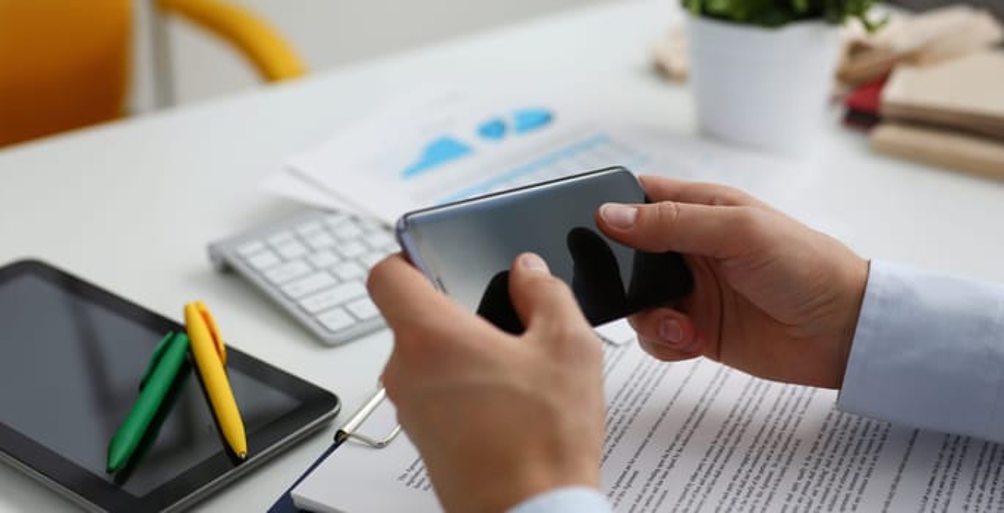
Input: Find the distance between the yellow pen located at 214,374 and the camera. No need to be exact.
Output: 95 cm
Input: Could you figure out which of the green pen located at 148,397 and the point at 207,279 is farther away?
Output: The point at 207,279
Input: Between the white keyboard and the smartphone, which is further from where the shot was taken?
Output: The white keyboard
